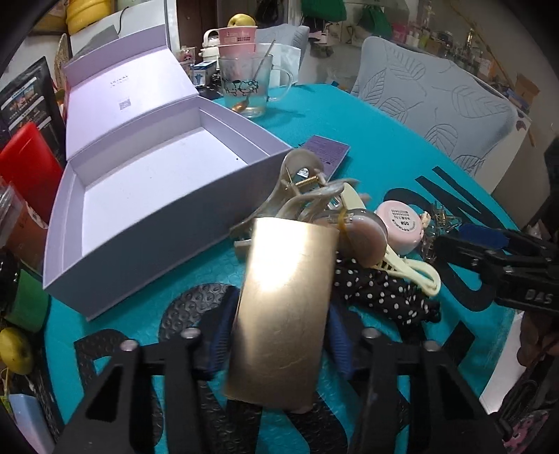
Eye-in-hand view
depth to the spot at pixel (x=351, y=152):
0.26m
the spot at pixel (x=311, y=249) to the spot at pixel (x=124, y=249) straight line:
0.12m
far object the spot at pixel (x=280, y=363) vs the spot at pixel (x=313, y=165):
The spot at pixel (x=313, y=165)
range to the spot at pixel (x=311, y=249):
0.11m
